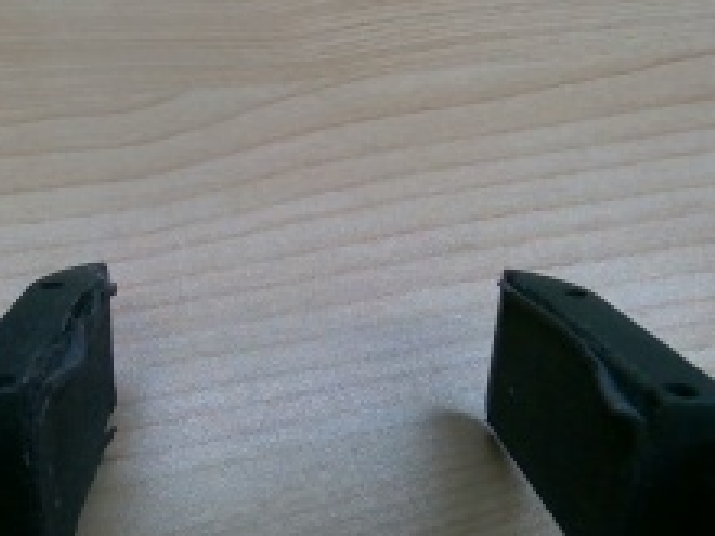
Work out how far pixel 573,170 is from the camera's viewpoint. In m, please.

0.151 meters, roughly.

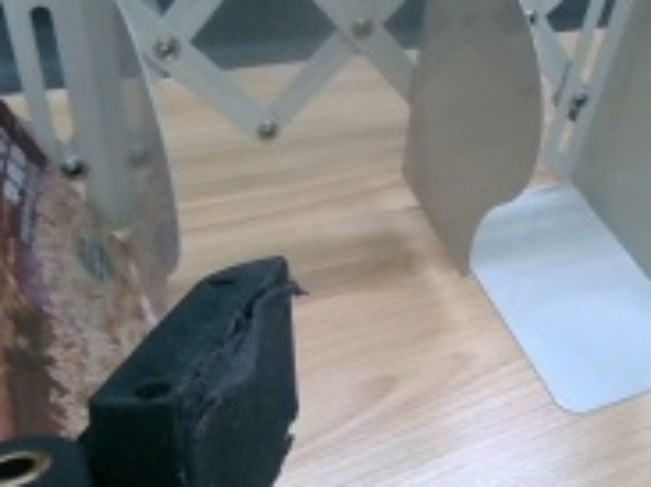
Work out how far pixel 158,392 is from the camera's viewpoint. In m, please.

0.073 meters, roughly.

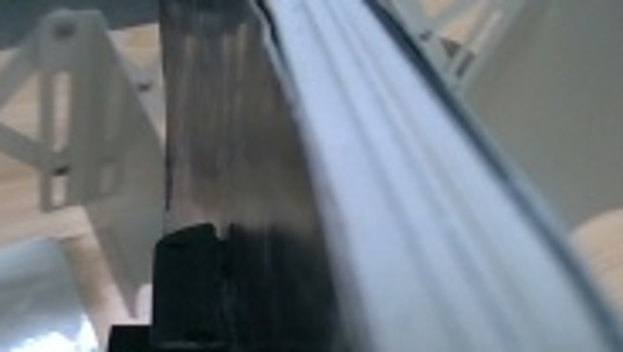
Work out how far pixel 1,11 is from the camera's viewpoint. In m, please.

1.297 meters, roughly.

